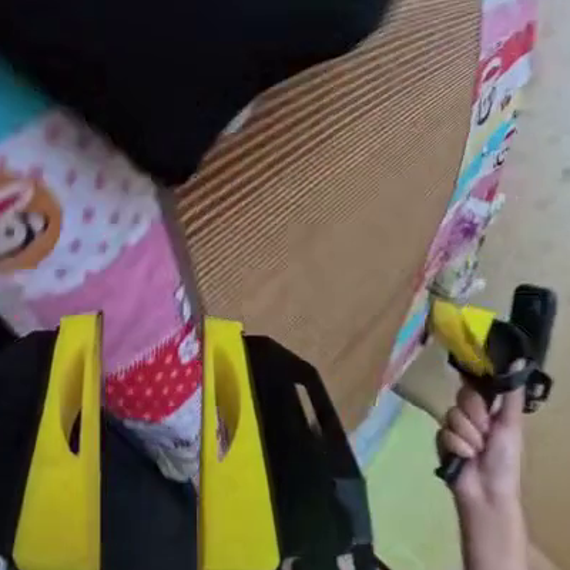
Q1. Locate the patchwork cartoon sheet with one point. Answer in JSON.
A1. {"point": [36, 230]}

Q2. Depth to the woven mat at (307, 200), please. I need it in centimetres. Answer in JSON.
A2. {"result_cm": 48.2}

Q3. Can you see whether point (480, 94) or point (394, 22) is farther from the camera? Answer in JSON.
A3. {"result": "point (480, 94)"}

